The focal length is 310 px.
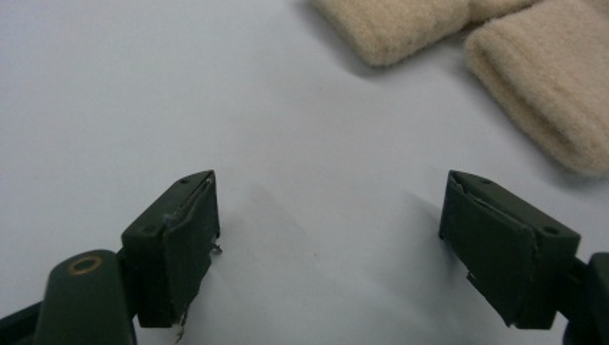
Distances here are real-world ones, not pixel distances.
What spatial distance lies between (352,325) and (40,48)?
7.36 inches

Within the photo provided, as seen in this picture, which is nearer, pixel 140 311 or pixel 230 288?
pixel 140 311

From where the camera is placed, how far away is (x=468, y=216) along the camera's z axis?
78 millimetres

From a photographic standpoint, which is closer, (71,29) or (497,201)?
(497,201)

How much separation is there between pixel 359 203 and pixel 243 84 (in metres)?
0.074

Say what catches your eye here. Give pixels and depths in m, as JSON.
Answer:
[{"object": "knitted cuffs", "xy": [530, 79], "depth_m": 0.115}]

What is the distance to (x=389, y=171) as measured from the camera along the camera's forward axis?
117mm

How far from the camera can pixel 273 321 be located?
0.305ft

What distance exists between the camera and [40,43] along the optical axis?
0.153 meters

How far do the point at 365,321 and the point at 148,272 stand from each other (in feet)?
0.207

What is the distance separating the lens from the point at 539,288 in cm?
6.1

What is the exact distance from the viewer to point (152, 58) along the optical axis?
0.147 meters

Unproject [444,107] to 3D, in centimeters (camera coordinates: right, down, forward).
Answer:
(6.0, -2.8, 13.2)

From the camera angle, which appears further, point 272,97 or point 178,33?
point 178,33

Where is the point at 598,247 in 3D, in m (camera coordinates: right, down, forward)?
(0.098, 0.025, 0.104)

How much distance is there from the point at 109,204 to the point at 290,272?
0.227 feet

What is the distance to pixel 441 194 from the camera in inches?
4.43

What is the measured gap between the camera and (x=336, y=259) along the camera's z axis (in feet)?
0.333
